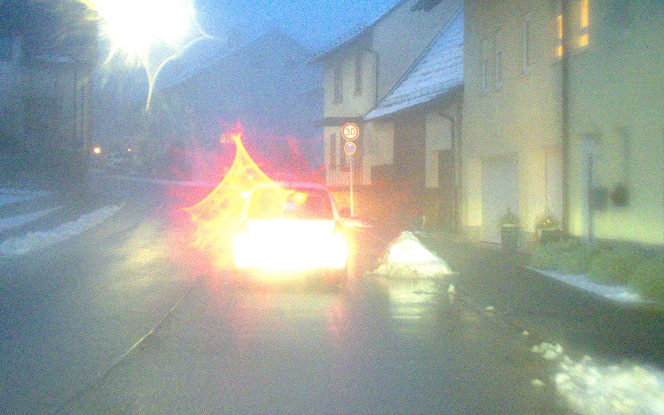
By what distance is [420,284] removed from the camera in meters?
17.9

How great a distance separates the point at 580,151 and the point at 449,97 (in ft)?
30.6

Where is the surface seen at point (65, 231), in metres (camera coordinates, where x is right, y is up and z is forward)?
(-5.61, -0.60, 25.19)

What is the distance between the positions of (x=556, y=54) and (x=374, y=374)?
1460 centimetres

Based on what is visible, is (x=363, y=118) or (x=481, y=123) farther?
(x=363, y=118)

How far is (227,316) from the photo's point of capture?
12.9 metres

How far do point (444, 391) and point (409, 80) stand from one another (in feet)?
106

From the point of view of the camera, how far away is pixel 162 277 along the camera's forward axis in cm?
1778

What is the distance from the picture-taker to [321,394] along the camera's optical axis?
27.1ft

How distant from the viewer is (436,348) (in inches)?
415

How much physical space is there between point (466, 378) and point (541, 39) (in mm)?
15408

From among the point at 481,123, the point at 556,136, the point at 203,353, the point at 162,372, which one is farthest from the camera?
the point at 481,123

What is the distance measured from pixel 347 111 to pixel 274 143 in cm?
3307

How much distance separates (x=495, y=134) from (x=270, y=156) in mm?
46145

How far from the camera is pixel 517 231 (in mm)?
24298

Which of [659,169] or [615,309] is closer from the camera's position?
[615,309]

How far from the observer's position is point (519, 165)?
2698cm

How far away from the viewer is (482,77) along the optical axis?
29205mm

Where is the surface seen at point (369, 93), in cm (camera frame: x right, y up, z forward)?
(143, 389, 4239)

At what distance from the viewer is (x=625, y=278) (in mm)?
15320

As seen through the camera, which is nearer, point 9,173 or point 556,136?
point 556,136

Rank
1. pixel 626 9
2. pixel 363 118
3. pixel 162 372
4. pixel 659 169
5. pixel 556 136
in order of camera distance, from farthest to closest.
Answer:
1. pixel 363 118
2. pixel 556 136
3. pixel 626 9
4. pixel 659 169
5. pixel 162 372

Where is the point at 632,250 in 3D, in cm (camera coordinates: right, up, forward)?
(397, -61, 1556)
